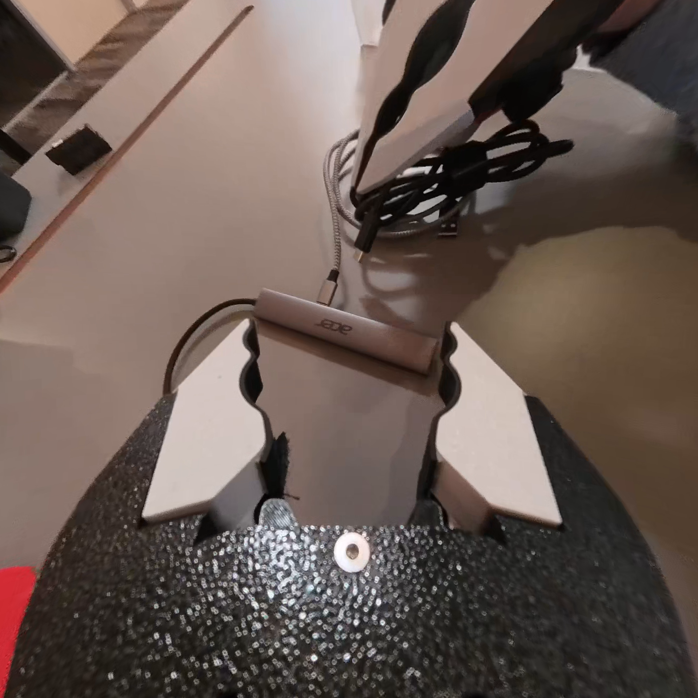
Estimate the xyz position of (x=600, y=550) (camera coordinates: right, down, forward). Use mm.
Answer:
(46, 37, 54)

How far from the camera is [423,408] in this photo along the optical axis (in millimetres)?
155

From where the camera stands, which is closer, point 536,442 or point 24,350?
point 536,442

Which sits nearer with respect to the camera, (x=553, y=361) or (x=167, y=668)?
(x=167, y=668)

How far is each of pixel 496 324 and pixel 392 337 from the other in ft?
0.192

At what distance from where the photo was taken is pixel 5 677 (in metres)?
0.119

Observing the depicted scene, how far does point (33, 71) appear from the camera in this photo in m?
2.524

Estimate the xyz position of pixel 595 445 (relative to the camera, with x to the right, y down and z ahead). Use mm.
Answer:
(111, 43, 132)

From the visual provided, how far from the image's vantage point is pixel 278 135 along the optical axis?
0.939ft

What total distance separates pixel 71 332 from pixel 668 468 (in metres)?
0.386

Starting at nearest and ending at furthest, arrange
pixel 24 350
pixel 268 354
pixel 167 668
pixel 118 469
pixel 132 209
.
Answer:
1. pixel 167 668
2. pixel 118 469
3. pixel 268 354
4. pixel 24 350
5. pixel 132 209

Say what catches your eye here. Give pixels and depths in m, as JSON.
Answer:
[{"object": "grey USB hub", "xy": [351, 332], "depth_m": 0.174}]

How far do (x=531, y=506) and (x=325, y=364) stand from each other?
131 mm

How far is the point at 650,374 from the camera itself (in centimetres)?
13.8

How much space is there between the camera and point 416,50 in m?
0.129

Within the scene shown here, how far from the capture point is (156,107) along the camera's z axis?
0.372 metres

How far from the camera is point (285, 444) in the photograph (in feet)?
0.539

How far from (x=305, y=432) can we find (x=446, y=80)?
177 mm
